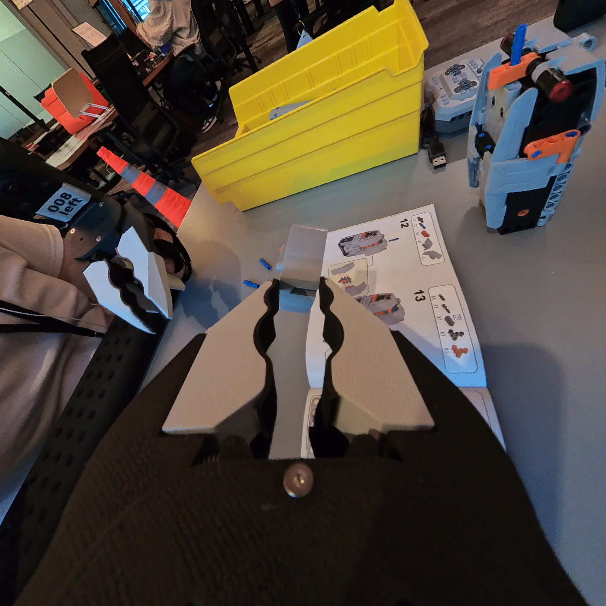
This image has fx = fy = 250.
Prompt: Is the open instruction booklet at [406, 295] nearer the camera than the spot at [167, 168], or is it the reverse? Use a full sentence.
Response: Of the open instruction booklet at [406, 295] and the spot at [167, 168], the shallower in depth is the open instruction booklet at [406, 295].

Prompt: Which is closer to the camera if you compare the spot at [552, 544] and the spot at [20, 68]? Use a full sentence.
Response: Of the spot at [552, 544] and the spot at [20, 68], the shallower in depth is the spot at [552, 544].

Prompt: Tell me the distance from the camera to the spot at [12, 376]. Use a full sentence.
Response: The z-distance from the camera to the spot at [12, 376] is 290 mm.

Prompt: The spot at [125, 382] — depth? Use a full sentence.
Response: Measured from the camera, the spot at [125, 382] is 290 mm away.

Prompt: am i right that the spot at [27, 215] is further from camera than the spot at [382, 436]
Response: yes

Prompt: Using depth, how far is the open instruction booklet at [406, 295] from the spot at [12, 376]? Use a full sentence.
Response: As the crow flies, the open instruction booklet at [406, 295] to the spot at [12, 376] is 434 mm.

